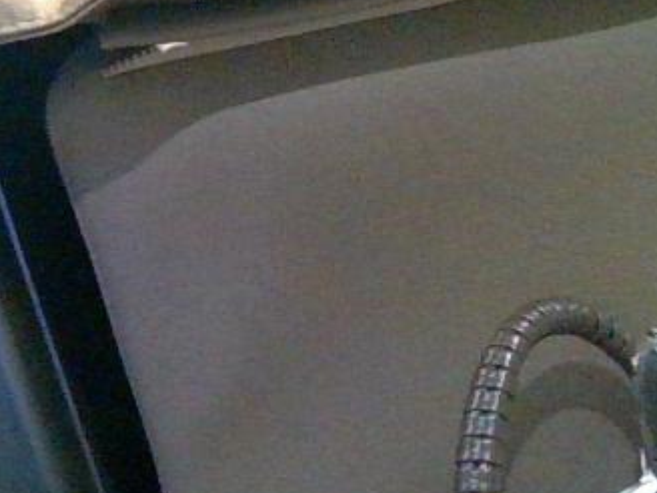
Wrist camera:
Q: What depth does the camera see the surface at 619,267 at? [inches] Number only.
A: 11.6
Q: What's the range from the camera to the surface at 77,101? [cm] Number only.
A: 28.6
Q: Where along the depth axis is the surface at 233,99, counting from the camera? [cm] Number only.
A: 27.7
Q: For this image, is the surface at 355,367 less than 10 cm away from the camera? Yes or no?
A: No.
